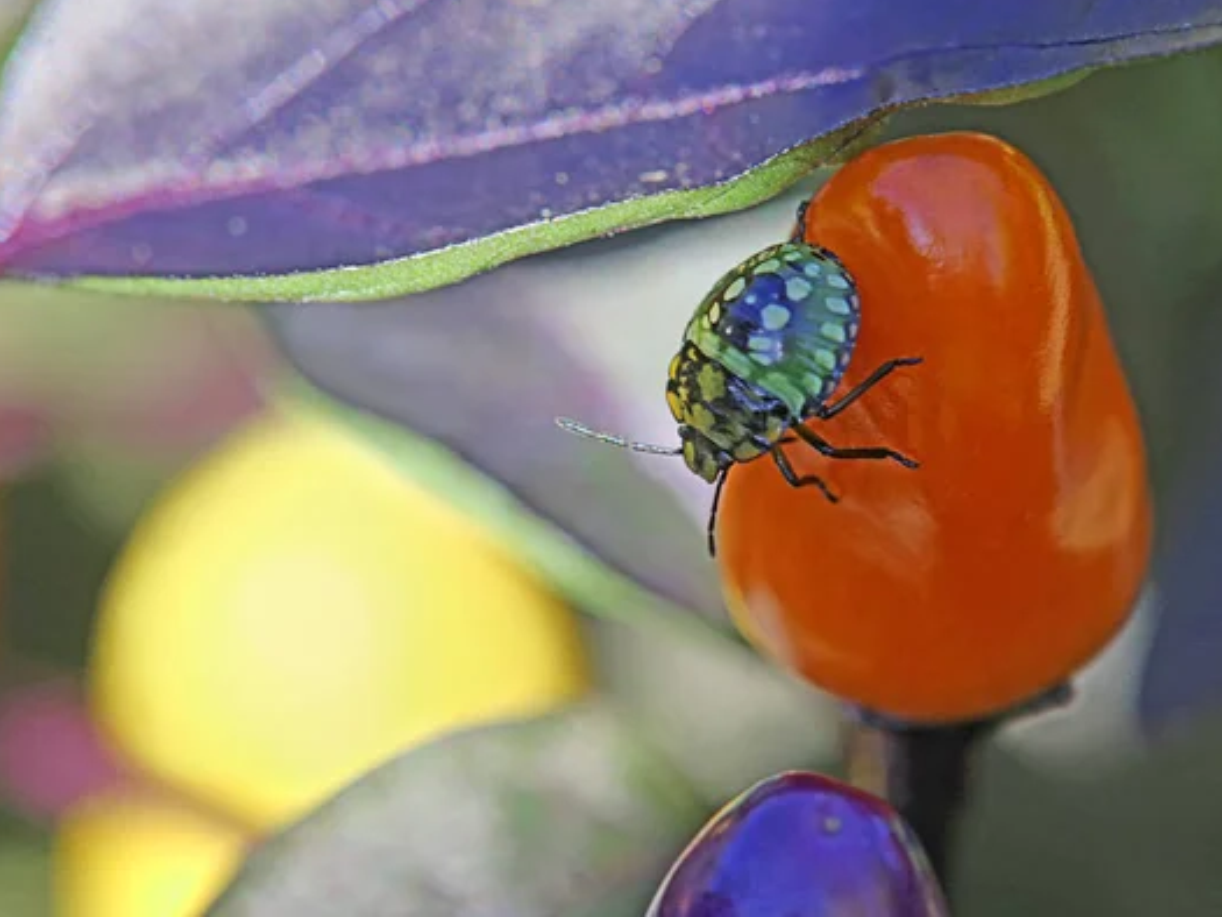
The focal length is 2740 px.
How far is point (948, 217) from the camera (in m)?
0.081
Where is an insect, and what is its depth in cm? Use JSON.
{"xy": [766, 368], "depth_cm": 9.0}
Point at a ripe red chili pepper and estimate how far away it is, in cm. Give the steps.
Pixel: (976, 436)
Endpoints: (920, 720), (985, 138)
Size in the image = sqrt((985 - 920)**2 + (720 - 138)**2) = 586 px
True size ~ 1.8 cm
Distance from the camera = focal length * true size / size in the image = 2740 * 1.8 / 586 = 8.4 cm
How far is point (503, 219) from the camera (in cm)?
7.9
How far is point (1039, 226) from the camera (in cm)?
8.1
